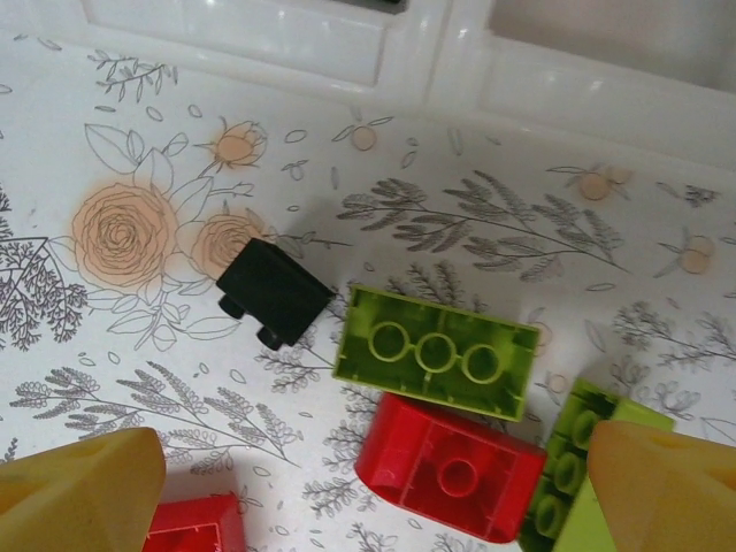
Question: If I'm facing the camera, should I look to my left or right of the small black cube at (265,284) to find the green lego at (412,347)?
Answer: left

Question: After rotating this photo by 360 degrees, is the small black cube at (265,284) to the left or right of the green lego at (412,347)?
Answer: left

